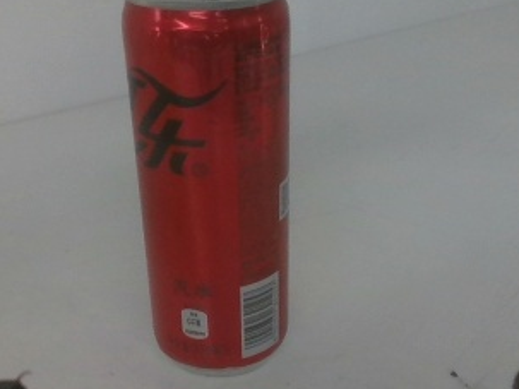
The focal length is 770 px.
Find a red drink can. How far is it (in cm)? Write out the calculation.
Location: (206, 168)
Opposite edges: (137, 169), (288, 169)
Size in the image = 288 - 137 = 151 px
Physical size ≈ 5.4 cm
Depth = focal length × physical size / size in the image = 770 × 5.4 / 151 = 27.5 cm
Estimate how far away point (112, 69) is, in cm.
57.6
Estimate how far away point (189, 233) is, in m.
0.279
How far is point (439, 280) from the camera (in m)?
0.384
